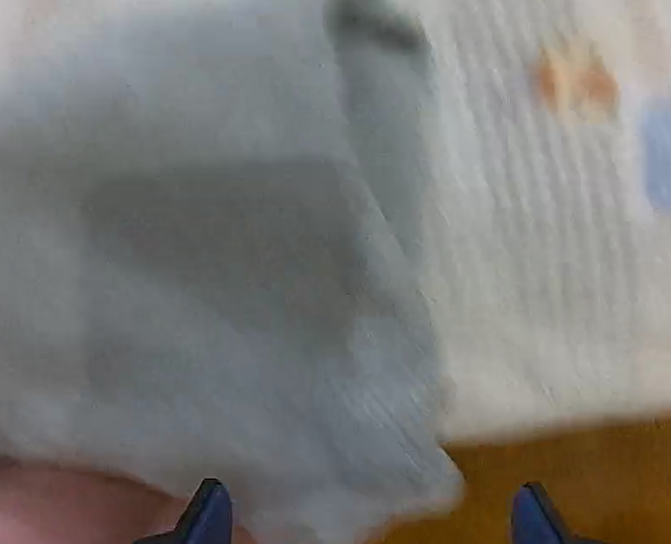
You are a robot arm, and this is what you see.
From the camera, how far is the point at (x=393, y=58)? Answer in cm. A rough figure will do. 22 cm.
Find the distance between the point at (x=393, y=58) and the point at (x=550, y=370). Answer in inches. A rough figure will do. 6 in.
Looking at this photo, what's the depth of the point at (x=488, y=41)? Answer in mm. 214 mm.
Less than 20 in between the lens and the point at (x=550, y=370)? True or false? True.
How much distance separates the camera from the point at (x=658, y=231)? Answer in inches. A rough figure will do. 8 in.
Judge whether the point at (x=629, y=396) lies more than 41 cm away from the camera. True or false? False.
